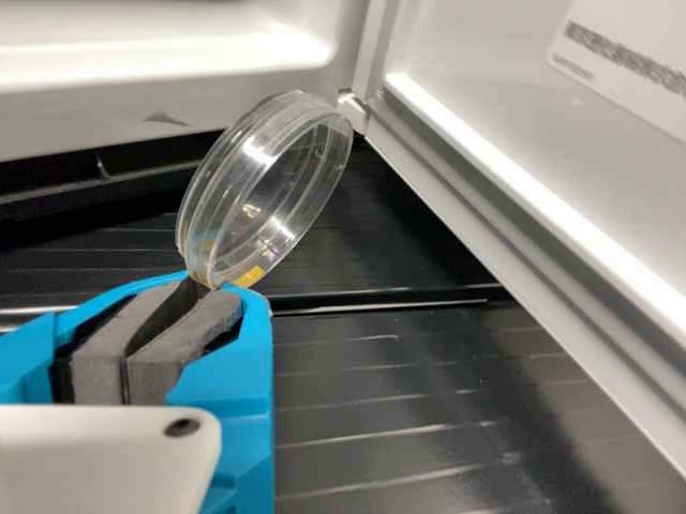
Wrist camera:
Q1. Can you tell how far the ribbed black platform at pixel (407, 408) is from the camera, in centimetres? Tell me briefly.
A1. That's 19.5 cm.

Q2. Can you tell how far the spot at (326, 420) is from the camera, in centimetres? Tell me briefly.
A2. That's 18.7 cm.

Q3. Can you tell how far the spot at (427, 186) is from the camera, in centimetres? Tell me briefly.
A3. That's 24.2 cm.

